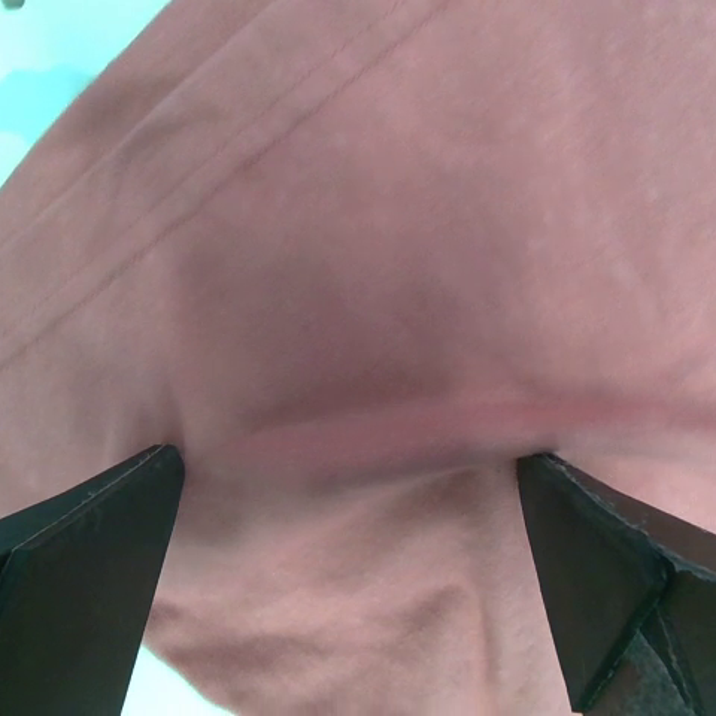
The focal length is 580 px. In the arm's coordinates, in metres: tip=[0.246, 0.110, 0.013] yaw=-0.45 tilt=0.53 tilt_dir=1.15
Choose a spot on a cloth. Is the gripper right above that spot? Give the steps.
Cloth: pixel (364, 252)
Spot straight below the gripper: (347, 458)
Error right in the picture ≈ 0.004 m
Error up in the picture ≈ 0.051 m
Picture right, in the arm's axes = (cos(yaw), sin(yaw)) = (cos(-0.45), sin(-0.45)) = (0.900, -0.435)
Picture up, in the arm's axes = (-sin(yaw), cos(yaw)) = (0.435, 0.900)
Move = error right × picture right + error up × picture up = 0.004 × (0.900, -0.435) + 0.051 × (0.435, 0.900) = (0.026, 0.044) m
Target = tip + move = (0.246, 0.110) + (0.026, 0.044) = (0.272, 0.154) m
Distance to move = √(0.026² + 0.044²) = 0.051 m
Lined up (within 0.02 m)? 0.051 ≥ 0.02, so no
